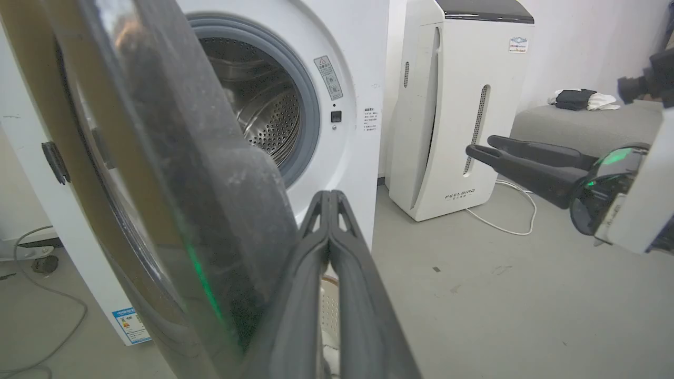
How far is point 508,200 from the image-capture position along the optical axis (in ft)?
3.677

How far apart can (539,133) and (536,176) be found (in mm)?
1262

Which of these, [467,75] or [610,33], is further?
[610,33]

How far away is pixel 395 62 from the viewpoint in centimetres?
101.0

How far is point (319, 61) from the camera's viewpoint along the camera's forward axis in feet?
1.499

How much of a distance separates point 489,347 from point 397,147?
684mm

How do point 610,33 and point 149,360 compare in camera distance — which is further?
point 610,33

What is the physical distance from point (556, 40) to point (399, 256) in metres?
1.276

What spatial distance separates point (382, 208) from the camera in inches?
42.50

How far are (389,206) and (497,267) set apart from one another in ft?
1.455

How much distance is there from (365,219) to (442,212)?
0.515 meters

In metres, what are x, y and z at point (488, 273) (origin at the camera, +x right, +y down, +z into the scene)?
(0.464, 0.272, 0.764)

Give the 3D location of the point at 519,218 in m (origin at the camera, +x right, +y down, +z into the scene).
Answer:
(0.735, 0.139, 1.003)

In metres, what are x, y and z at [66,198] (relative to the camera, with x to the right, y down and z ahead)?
(-0.427, 0.023, 0.391)

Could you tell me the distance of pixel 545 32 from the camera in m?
1.111

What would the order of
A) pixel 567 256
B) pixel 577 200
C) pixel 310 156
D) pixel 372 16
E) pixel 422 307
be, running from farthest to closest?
1. pixel 567 256
2. pixel 422 307
3. pixel 310 156
4. pixel 372 16
5. pixel 577 200

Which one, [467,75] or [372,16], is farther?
[467,75]

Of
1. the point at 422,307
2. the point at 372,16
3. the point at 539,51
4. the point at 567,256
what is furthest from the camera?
the point at 539,51

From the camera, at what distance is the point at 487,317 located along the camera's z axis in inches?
25.01

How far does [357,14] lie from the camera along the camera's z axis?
0.426m

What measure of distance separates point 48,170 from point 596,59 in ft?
7.067

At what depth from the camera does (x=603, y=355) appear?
53.7 centimetres

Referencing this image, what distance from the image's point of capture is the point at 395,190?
109.5 cm
